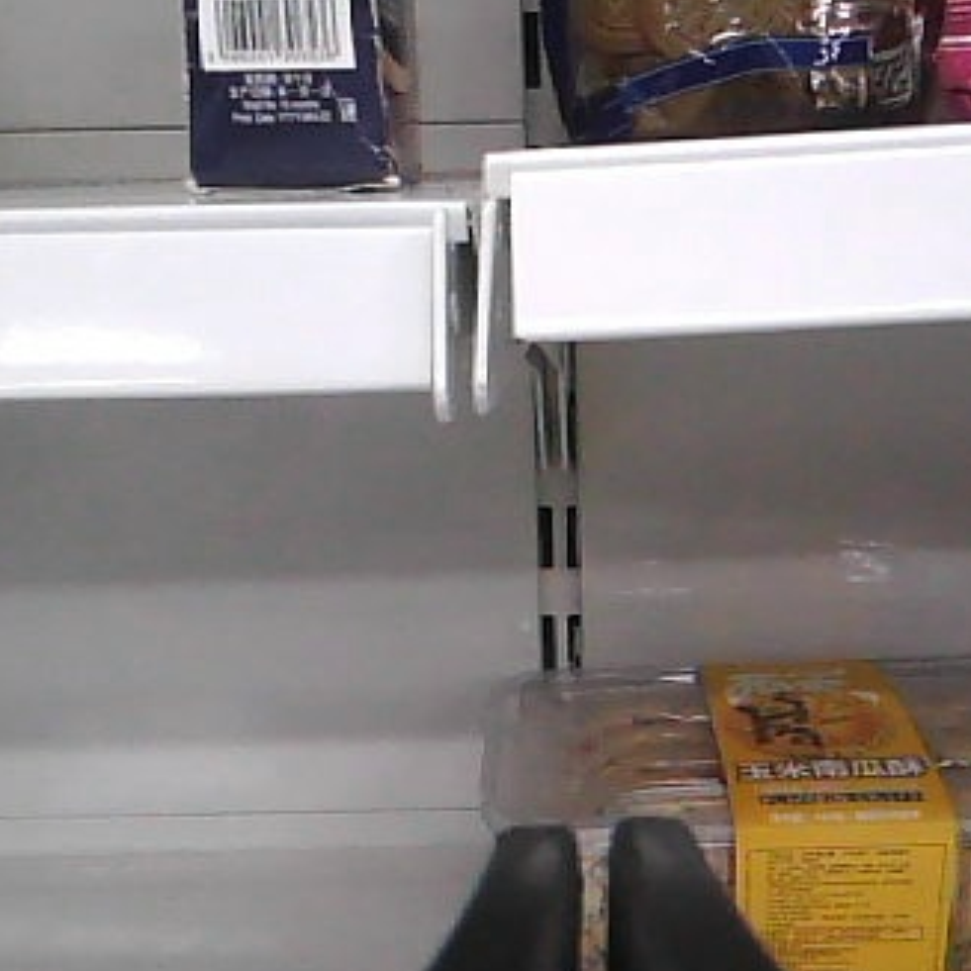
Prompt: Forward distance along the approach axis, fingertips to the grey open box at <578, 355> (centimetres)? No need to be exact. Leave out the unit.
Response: Not visible.

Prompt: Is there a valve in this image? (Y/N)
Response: N.

